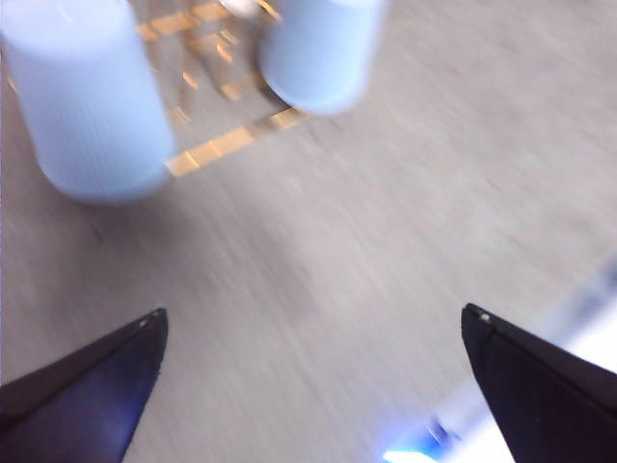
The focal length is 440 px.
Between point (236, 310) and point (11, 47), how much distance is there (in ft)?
0.667

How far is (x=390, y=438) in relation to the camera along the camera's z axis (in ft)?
1.044

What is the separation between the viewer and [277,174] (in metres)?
0.368

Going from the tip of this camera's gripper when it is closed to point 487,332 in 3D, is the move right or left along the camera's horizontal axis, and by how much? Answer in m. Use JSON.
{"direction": "right", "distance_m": 0.043}

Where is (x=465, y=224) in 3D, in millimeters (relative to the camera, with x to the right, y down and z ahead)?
(137, -7, 402)

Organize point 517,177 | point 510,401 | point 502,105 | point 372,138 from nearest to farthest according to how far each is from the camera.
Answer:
point 510,401 < point 372,138 < point 517,177 < point 502,105

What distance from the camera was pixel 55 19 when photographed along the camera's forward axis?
0.195 metres

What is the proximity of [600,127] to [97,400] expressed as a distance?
56.8 centimetres

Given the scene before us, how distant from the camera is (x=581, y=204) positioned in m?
0.449

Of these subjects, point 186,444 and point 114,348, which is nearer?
point 114,348

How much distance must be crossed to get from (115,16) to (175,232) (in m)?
0.160

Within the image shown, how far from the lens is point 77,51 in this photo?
0.632 ft

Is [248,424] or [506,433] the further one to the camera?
[248,424]

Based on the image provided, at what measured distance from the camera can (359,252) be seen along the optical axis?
14.29 inches

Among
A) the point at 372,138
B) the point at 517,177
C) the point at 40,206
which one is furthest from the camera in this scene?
the point at 517,177

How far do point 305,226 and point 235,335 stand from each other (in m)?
0.103

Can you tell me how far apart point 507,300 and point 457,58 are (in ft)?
0.866

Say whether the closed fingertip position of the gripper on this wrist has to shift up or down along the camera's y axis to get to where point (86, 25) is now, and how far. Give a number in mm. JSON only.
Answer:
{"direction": "up", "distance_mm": 120}

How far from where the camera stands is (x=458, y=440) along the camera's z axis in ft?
1.087

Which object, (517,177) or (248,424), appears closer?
(248,424)

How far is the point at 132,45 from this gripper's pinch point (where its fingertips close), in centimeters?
16.6

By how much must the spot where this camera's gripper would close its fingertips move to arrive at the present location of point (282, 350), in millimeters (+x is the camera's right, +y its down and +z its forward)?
(-24, 59, 186)

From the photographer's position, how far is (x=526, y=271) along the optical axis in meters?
0.402

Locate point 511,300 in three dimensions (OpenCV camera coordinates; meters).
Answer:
(0.172, 0.060, 0.387)

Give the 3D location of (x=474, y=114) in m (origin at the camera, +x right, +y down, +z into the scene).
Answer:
(0.164, -0.122, 0.453)

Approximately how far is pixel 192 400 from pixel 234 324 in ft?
0.185

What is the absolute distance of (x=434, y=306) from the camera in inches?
14.36
